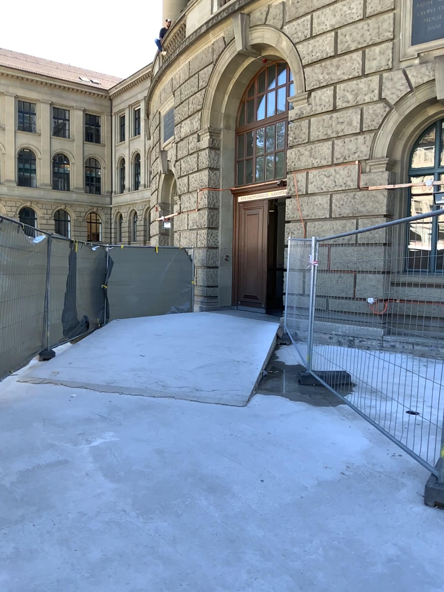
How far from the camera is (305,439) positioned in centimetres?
429

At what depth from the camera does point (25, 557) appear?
8.09 ft

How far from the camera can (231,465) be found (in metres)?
3.68

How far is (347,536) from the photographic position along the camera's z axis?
9.03 ft

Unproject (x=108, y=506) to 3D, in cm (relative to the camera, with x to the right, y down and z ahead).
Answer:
(-69, 129, 299)

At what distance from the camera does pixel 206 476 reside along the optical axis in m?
3.46

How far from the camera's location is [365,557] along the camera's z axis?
2.57m

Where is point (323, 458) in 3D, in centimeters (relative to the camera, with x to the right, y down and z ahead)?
(80, 129, 388)

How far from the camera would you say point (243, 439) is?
4.25m

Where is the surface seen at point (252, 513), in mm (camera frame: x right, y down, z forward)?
(175, 1315, 2955)

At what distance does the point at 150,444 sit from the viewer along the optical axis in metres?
4.07

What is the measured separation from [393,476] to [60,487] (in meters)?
2.34

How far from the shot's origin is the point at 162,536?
8.77 ft

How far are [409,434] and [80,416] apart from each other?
116 inches
